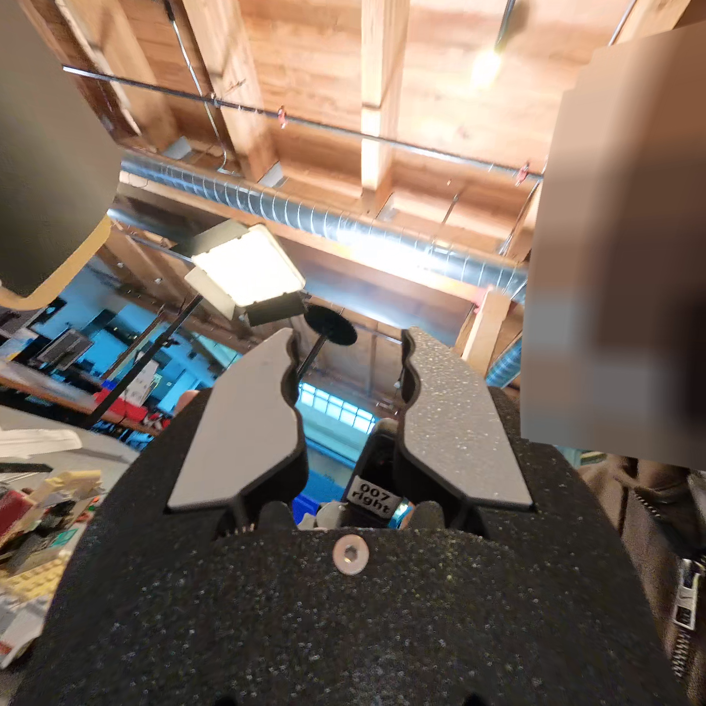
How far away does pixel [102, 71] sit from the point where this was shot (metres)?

2.62m

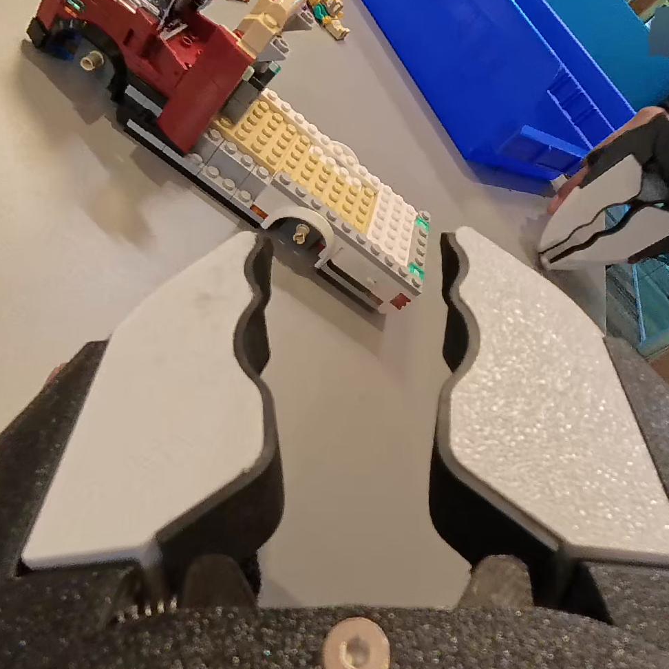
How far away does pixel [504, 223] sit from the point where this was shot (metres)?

0.42m

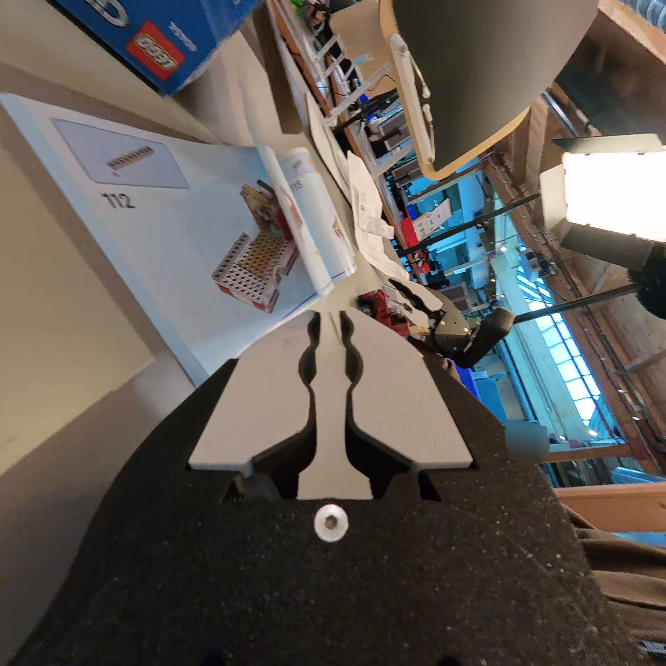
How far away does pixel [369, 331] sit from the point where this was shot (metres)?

0.11m

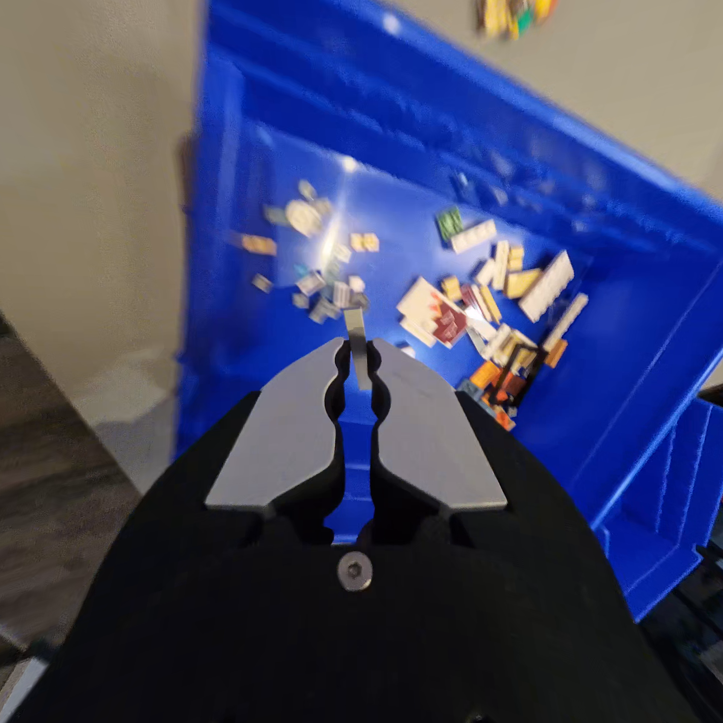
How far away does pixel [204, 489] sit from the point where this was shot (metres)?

0.07m

